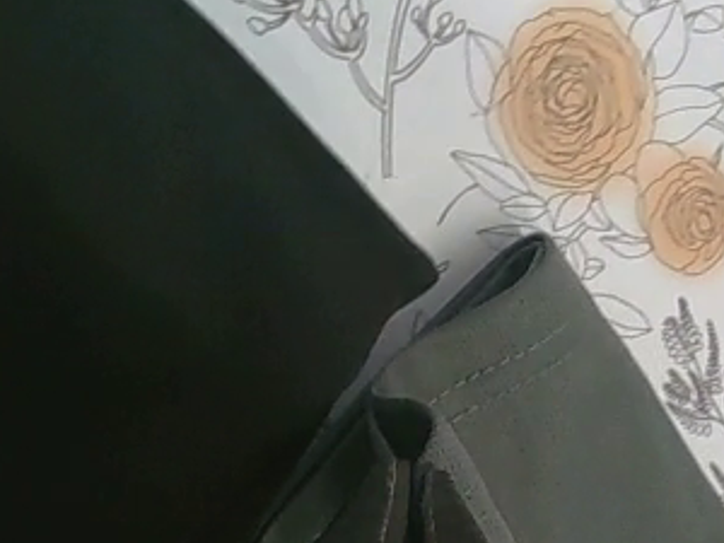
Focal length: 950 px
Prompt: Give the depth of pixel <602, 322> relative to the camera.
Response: 21.1 centimeters.

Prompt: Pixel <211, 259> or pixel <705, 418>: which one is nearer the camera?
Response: Should be pixel <211, 259>.

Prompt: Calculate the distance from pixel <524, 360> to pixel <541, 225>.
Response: Best guess: 3.0 centimeters.

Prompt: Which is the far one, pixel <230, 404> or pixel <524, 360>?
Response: Pixel <524, 360>.

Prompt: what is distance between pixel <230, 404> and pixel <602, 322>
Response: About 10.1 centimeters.

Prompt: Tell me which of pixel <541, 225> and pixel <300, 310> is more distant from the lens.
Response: pixel <541, 225>

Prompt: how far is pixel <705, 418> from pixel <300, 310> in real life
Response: ~12.8 centimeters

